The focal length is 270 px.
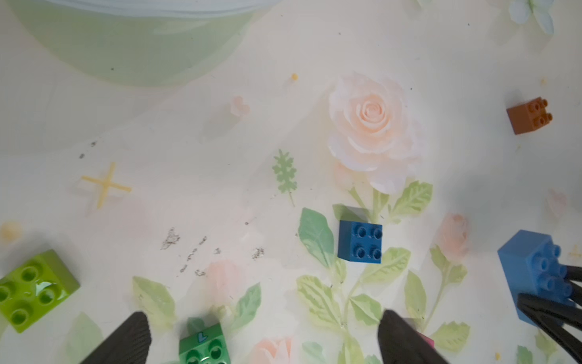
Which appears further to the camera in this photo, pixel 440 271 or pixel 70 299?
pixel 440 271

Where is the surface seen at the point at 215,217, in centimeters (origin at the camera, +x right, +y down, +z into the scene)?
(-6.3, 2.7, 21.4)

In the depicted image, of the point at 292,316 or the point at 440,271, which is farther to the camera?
the point at 440,271

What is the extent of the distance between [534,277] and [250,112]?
25.1cm

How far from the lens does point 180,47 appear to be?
0.215m

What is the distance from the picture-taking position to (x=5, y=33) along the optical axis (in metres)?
0.170

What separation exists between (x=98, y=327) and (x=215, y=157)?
142 mm

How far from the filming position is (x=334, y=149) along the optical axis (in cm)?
26.1

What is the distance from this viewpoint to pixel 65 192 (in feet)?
0.576

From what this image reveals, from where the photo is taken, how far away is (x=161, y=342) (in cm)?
19.2

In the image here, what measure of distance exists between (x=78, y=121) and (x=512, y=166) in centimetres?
45.7

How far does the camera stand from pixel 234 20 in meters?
0.235

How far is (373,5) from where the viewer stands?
0.968ft

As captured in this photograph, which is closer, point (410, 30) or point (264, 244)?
point (264, 244)

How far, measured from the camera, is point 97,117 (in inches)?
7.38

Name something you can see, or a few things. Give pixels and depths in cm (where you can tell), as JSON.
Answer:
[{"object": "lime brick", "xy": [32, 289], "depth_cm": 15.1}, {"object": "brown brick", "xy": [530, 115], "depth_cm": 34.0}, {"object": "green brick", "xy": [207, 363], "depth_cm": 18.4}, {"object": "clear bowl", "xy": [124, 8]}]

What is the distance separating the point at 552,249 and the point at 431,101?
167 mm

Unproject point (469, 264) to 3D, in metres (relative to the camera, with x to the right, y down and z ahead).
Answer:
(0.190, 0.084, 0.310)
